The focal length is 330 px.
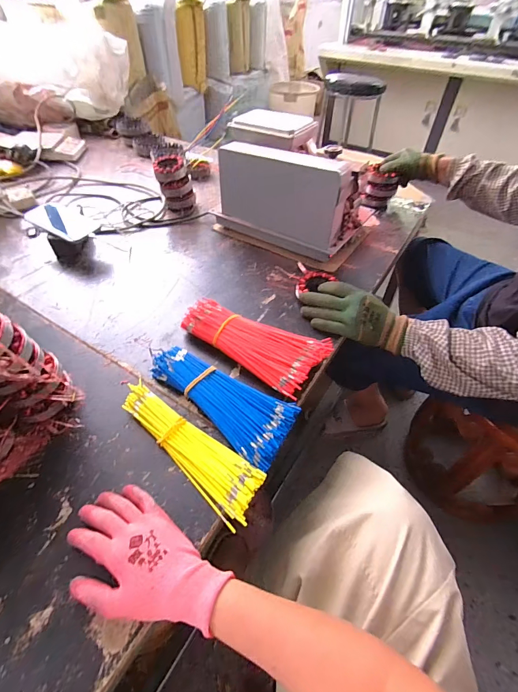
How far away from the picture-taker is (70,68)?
126.1cm

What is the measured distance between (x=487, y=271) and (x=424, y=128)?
191.4 centimetres

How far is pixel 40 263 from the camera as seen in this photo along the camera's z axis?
0.760 m

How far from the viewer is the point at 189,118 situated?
6.030 feet

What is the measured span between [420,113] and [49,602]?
282.0 cm

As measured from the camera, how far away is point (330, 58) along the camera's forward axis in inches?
80.47

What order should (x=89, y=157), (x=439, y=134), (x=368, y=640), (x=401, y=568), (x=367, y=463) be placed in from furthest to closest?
(x=439, y=134) > (x=89, y=157) > (x=367, y=463) > (x=401, y=568) > (x=368, y=640)

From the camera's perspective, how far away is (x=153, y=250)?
80.0 cm

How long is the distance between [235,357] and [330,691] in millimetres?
397

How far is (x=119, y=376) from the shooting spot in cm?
54.4

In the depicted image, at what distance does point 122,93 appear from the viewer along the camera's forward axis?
57.11 inches

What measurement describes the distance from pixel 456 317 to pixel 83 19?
1.758 meters

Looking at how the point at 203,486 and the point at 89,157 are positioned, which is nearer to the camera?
the point at 203,486

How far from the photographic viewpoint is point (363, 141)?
1.866 m

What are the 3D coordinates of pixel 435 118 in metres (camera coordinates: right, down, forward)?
(1.122, -1.446, 2.127)

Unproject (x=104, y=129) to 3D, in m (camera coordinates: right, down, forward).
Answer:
(-0.621, -0.866, 1.339)

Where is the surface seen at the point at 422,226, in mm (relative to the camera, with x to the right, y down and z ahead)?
(487, -357, 995)

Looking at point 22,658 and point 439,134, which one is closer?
point 22,658

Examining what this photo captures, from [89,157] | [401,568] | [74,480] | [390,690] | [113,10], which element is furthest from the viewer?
[113,10]

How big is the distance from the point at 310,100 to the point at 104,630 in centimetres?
284.7

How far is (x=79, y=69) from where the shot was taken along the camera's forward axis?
4.192 ft

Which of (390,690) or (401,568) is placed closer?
(390,690)

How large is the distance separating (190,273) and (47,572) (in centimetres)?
56.1
